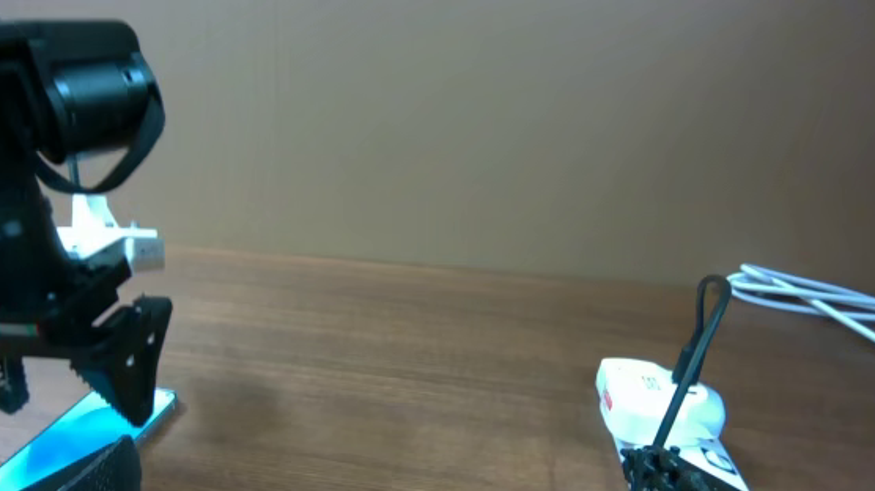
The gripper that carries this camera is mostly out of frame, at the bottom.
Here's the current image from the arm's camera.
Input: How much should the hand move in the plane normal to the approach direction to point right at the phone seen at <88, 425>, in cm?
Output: 20.9 to the left / 16.7 down
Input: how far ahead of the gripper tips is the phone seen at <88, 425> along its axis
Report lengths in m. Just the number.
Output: 0.207
